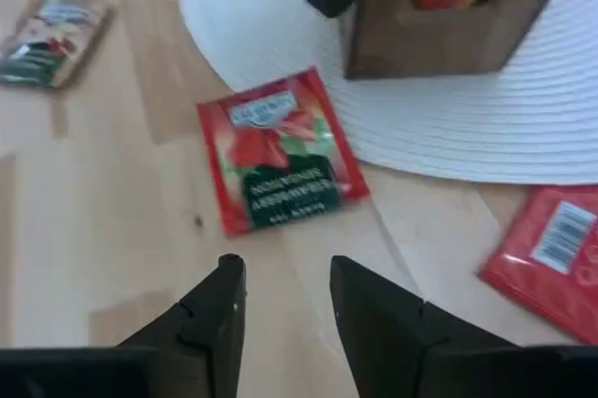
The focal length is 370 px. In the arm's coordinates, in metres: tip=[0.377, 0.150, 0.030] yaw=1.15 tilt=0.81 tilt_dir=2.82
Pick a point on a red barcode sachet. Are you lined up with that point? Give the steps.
Red barcode sachet: pixel (557, 260)
Where the gripper would land if lowered straight down: (291, 298)
Error right in the image ≈ 0.102 m
Error up in the image ≈ 0.012 m
Image right, in the arm's axes = (cos(yaw), sin(yaw)) = (cos(1.15), sin(1.15)) = (0.408, 0.913)
Image up, in the arm's axes = (-sin(yaw), cos(yaw)) = (-0.913, 0.408)
Move = error right × image right + error up × image up = 0.102 × (0.408, 0.913) + 0.012 × (-0.913, 0.408) = (0.031, 0.098) m
Target = tip + move = (0.377, 0.150) + (0.031, 0.098) = (0.408, 0.248) m
Length of the move = √(0.031² + 0.098²) = 0.103 m
Lined up (within 0.02 m)? 0.103 ≥ 0.02, so no
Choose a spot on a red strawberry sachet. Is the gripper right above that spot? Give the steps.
Red strawberry sachet: pixel (280, 149)
Where the gripper would land if lowered straight down: (291, 298)
Error right in the image ≈ -0.003 m
Error up in the image ≈ 0.070 m
Image right, in the arm's axes = (cos(yaw), sin(yaw)) = (cos(1.15), sin(1.15)) = (0.408, 0.913)
Image up, in the arm's axes = (-sin(yaw), cos(yaw)) = (-0.913, 0.408)
Move = error right × image right + error up × image up = -0.003 × (0.408, 0.913) + 0.070 × (-0.913, 0.408) = (-0.065, 0.026) m
Target = tip + move = (0.377, 0.150) + (-0.065, 0.026) = (0.312, 0.176) m
Length of the move = √((-0.065)² + 0.026²) = 0.070 m
Lined up (within 0.02 m)? 0.070 ≥ 0.02, so no
